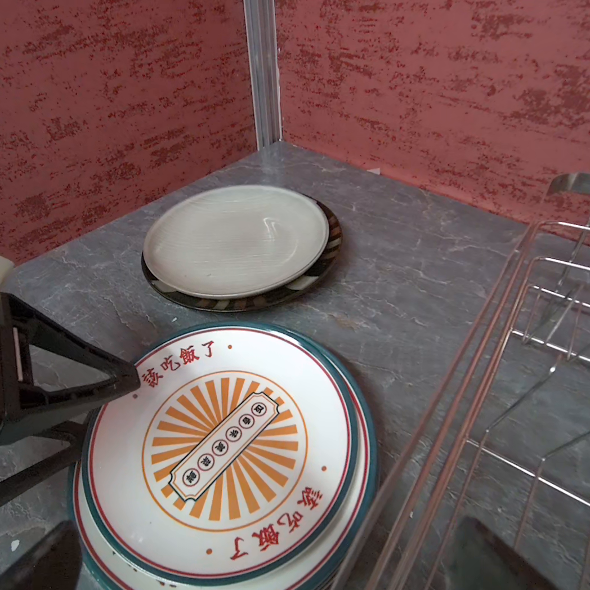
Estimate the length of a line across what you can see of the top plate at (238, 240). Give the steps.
True size ≈ 20.3 cm
Edges: (143, 254), (328, 229)
Size in the image = sqrt((328 - 143)^2 + (254 - 229)^2) = 187 px
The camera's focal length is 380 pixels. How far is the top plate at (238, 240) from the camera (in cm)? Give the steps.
Distance from the camera = focal length * true size / size in the image = 380 * 20.3 / 187 = 41.3 cm
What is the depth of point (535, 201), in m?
0.444
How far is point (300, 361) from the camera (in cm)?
29.6
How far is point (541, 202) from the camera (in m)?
0.438
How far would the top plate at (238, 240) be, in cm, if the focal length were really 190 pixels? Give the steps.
Distance from the camera = focal length * true size / size in the image = 190 * 20.3 / 187 = 20.6 cm
